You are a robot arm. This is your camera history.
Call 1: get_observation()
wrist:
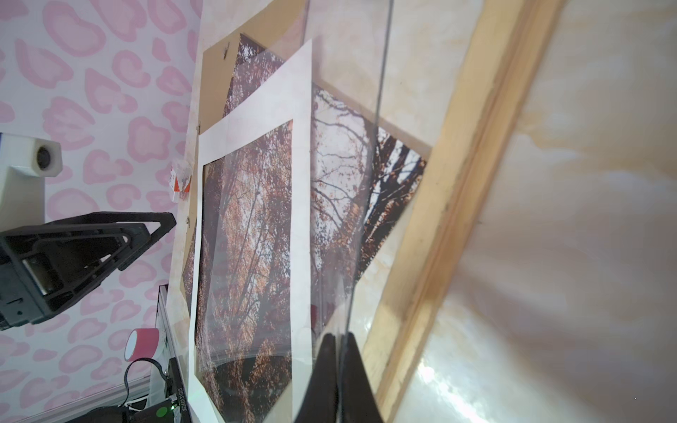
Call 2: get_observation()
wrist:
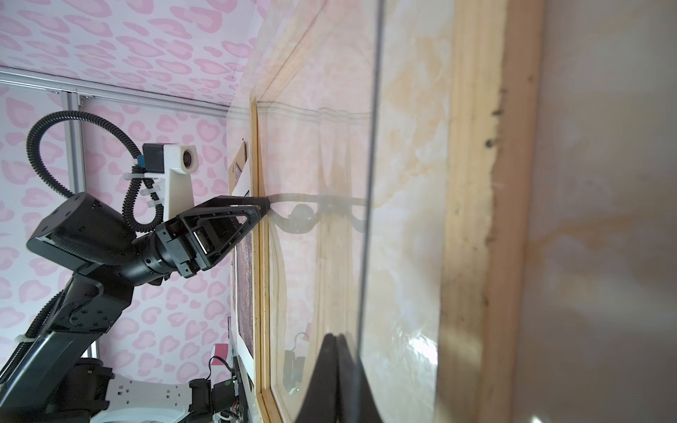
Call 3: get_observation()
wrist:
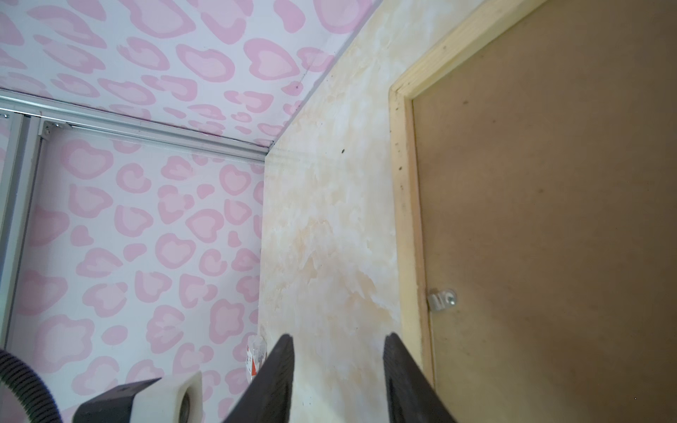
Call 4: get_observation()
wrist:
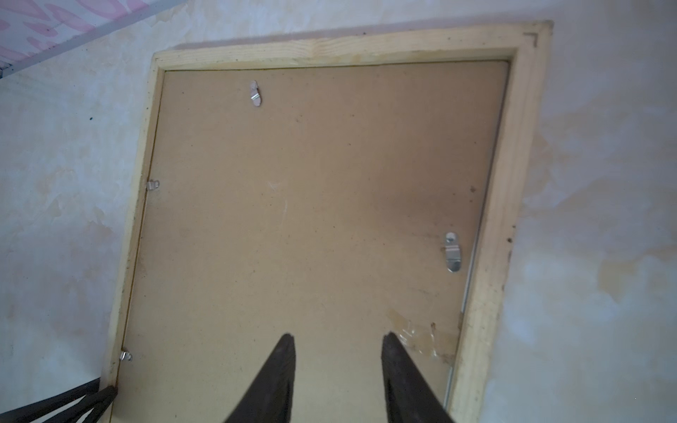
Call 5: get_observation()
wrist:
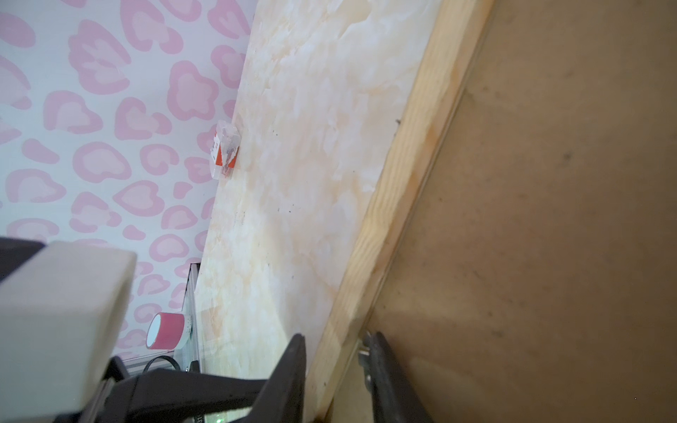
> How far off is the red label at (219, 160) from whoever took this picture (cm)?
33.1 cm
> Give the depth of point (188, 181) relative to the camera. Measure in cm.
47.5 cm
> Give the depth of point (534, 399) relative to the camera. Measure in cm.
6.5 cm
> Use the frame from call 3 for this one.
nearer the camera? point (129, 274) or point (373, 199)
point (373, 199)
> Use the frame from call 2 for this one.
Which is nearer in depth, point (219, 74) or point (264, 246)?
point (264, 246)
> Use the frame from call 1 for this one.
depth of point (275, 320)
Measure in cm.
21.0 cm
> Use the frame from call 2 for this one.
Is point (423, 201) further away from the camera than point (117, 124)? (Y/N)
N
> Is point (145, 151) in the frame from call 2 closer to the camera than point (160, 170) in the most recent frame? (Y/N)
Y
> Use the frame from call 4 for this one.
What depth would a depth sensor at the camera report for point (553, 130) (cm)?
13.9 cm
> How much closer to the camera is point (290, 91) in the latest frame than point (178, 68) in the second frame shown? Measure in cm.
35.5 cm
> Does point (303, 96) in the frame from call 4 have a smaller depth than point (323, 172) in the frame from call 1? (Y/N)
N
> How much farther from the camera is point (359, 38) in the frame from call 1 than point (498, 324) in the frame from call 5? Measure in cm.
8.2 cm
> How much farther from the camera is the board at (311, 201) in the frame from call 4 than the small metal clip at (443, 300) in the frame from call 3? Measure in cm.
6.7 cm
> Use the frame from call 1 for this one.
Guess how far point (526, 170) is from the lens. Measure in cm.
9.1 cm
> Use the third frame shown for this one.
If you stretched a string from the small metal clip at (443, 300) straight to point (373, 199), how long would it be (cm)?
9.1 cm
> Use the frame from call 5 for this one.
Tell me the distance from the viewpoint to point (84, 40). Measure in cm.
32.7 cm
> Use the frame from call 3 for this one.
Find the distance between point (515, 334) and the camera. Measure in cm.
9.6 cm
